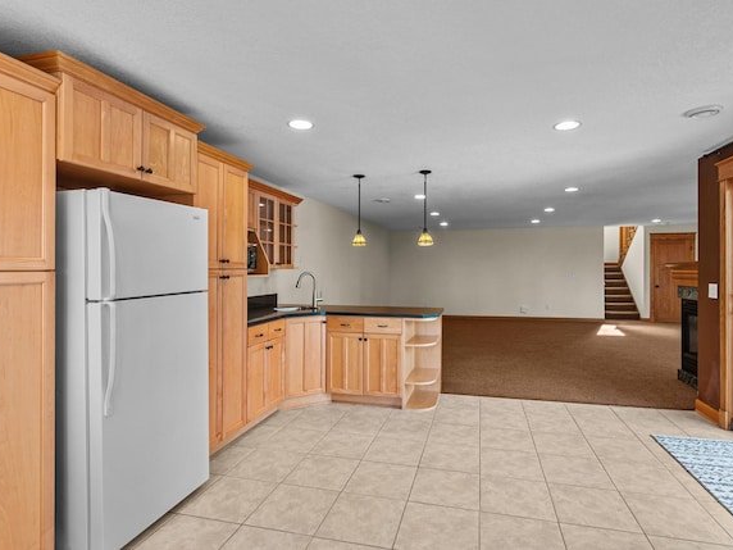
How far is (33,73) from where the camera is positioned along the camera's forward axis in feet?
6.13

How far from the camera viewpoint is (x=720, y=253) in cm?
368

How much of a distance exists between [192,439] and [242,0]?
229cm

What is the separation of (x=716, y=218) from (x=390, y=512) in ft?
12.1

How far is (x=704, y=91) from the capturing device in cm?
258

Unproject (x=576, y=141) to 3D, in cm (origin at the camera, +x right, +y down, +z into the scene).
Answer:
(172, -109, 358)

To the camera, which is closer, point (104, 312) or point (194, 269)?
point (104, 312)

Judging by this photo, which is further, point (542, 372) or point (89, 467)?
point (542, 372)

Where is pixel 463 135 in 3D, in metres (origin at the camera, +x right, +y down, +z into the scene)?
(0.76, -1.10, 3.43)

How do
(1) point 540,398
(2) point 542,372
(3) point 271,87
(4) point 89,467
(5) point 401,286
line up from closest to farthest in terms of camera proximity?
(4) point 89,467 → (3) point 271,87 → (1) point 540,398 → (2) point 542,372 → (5) point 401,286

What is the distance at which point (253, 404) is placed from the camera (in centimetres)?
368

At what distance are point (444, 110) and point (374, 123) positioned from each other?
525 millimetres

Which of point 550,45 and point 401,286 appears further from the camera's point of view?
point 401,286

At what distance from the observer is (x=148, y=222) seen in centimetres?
227

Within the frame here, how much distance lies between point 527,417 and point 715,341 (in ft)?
5.79

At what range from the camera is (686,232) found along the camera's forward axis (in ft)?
34.4

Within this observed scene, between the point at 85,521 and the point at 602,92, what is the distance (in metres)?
3.53

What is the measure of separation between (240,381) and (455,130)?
2560 mm

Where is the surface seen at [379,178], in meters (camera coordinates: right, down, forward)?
(0.16, -1.11, 5.07)

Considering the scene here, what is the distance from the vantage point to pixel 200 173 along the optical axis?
3.02 metres

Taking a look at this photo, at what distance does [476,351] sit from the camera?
7.01 meters

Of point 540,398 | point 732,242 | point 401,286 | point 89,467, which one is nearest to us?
point 89,467

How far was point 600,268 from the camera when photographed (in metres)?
10.4
